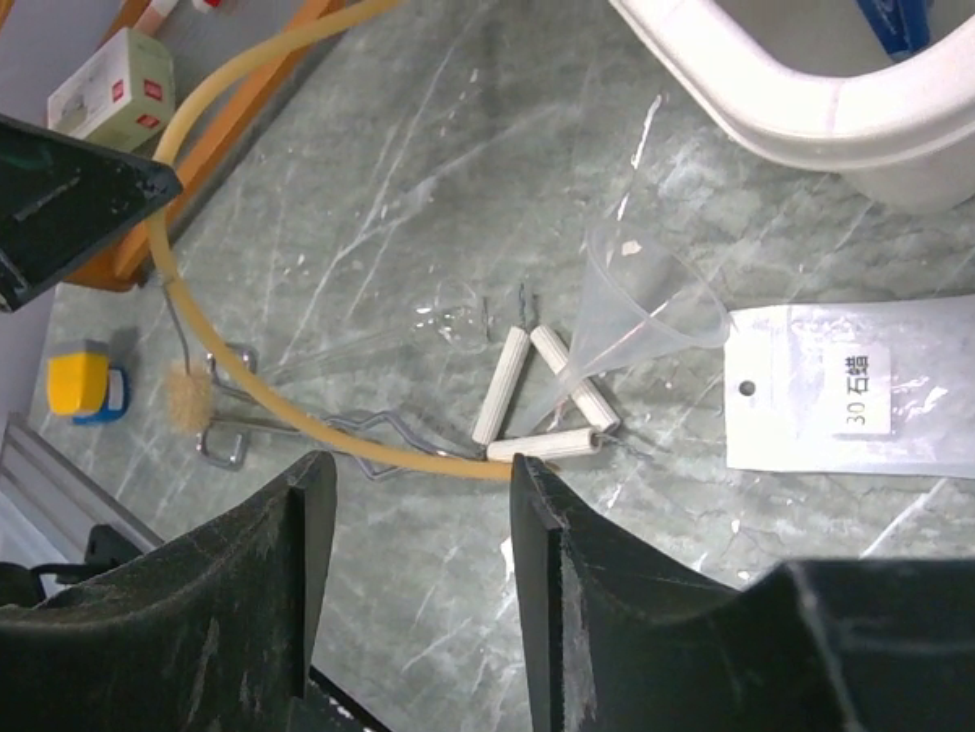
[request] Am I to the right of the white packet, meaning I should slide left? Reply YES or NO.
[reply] NO.
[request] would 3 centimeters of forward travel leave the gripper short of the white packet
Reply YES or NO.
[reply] YES.
